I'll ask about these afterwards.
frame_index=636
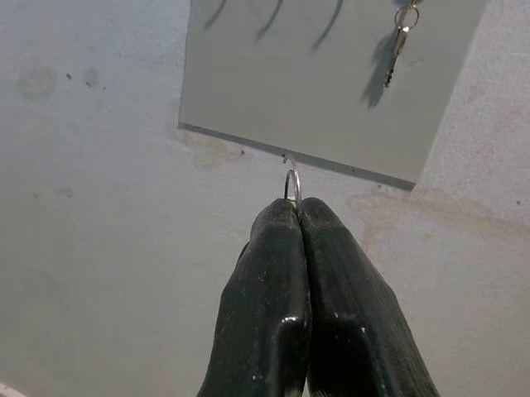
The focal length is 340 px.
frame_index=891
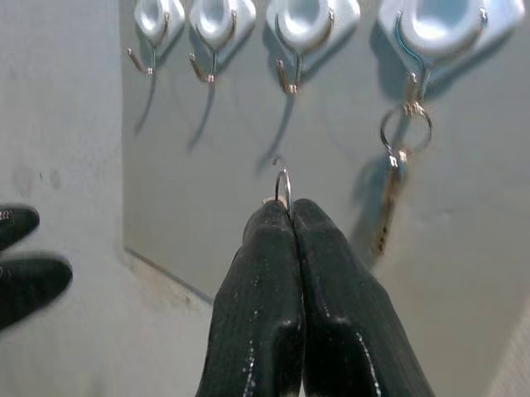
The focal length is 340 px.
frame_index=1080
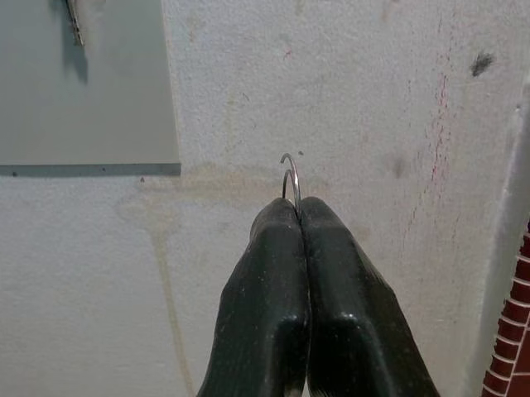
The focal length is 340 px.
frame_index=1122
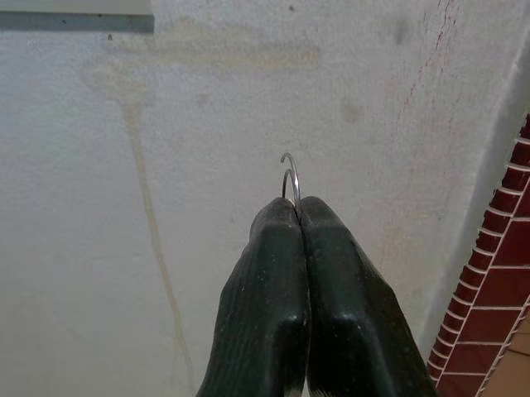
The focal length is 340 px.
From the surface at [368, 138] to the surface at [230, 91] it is 117 mm.
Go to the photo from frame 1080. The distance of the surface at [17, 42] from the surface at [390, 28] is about 268 mm.
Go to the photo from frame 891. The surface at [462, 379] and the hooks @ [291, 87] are 166 mm apart.
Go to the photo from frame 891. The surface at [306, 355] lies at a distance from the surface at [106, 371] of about 466 mm.
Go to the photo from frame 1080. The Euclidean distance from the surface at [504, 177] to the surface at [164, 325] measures 336 mm.
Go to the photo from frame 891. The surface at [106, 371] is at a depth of 425 mm.
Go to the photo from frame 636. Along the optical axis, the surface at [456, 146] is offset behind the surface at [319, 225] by 266 mm.
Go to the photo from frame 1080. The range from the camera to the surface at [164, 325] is 340 mm.
